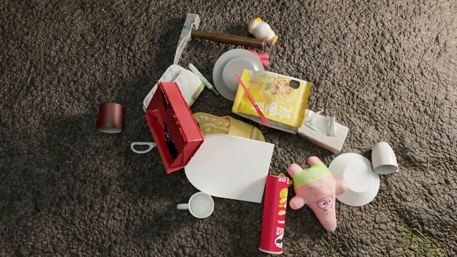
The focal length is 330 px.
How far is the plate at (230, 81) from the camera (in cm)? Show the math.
Endpoints: (219, 93), (257, 55)
True span ≈ 18.2 cm
Span in the image = √((257 - 219)² + (93 - 55)²) = 54 px
Distance = focal length · true span / span in the image = 330 · 18.2 / 54 = 111.2 cm
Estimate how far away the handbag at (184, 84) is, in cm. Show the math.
Endpoints: (181, 66), (145, 112)
True span ≈ 19.2 cm
Span in the image = √((181 - 145)² + (112 - 66)²) = 58 px
Distance = focal length · true span / span in the image = 330 · 19.2 / 58 = 109.2 cm
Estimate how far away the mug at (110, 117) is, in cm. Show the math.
Endpoints: (108, 102), (108, 133)
True span ≈ 10.1 cm
Span in the image = 133 - 102 = 31 px
Distance = focal length · true span / span in the image = 330 · 10.1 / 31 = 107.5 cm
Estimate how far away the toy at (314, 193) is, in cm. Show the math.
Endpoints: (291, 164), (334, 230)
True span ≈ 24.4 cm
Span in the image = √((334 - 291)² + (230 - 164)²) = 79 px
Distance = focal length · true span / span in the image = 330 · 24.4 / 79 = 101.9 cm
